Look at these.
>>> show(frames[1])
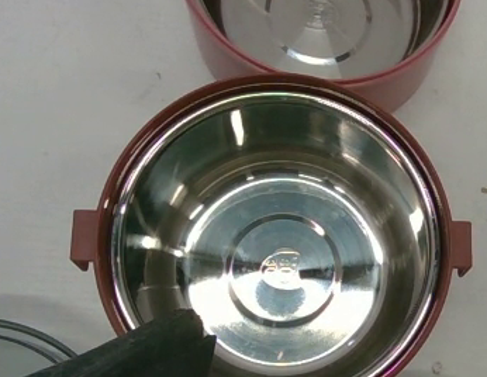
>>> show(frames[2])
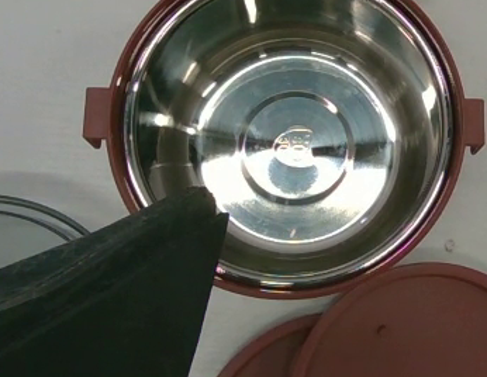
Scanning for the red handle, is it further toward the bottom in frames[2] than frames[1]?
no
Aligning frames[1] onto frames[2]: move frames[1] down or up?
up
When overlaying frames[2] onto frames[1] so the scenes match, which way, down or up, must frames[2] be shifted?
down
